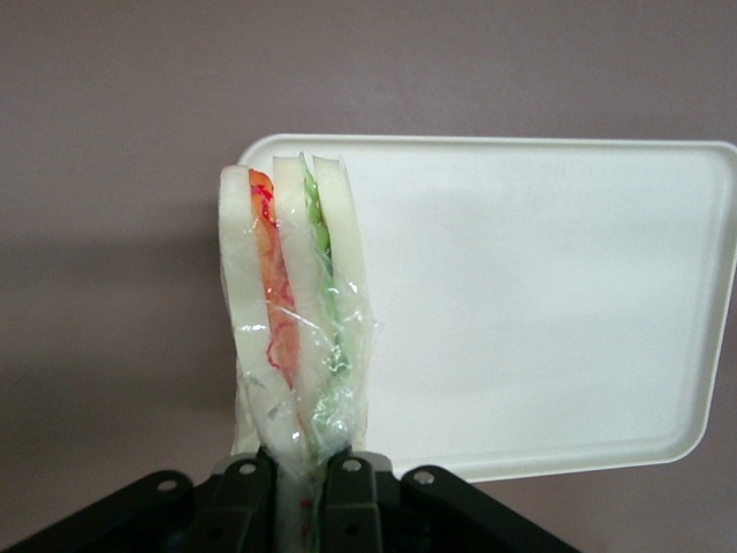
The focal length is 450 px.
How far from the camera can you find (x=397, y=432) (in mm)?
355

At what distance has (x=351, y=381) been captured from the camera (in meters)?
0.130

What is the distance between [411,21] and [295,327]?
255 millimetres

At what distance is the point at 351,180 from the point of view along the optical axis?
311 mm

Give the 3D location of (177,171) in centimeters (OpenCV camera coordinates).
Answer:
(-12.9, -7.4, 29.6)

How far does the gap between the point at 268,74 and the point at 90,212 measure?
0.149 meters

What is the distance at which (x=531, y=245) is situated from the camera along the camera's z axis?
33.9cm

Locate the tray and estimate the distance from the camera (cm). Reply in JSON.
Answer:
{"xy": [529, 300], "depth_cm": 34.8}

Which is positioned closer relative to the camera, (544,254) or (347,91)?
(347,91)

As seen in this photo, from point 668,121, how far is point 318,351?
1.131ft

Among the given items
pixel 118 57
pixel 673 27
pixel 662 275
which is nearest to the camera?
pixel 118 57

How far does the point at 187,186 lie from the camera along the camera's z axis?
0.298 meters

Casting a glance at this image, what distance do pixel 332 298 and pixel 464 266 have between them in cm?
21.8

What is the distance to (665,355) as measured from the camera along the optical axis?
0.376 m

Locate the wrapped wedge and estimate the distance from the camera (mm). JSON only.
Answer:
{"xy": [298, 311], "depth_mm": 132}

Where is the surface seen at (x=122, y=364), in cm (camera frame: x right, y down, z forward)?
(-17.8, 5.9, 31.7)

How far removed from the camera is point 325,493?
0.336 feet

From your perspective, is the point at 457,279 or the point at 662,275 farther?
the point at 662,275

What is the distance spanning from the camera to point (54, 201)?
0.949 feet
